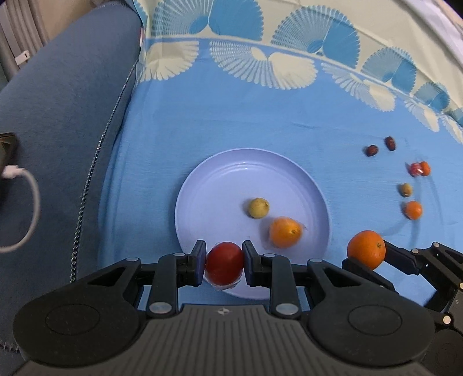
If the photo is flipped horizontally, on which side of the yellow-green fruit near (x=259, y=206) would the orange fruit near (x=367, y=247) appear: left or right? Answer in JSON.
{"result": "left"}
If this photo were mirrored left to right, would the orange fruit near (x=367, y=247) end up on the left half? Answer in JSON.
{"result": "yes"}
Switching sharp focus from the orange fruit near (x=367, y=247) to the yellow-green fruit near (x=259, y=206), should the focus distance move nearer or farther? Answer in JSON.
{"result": "farther"}
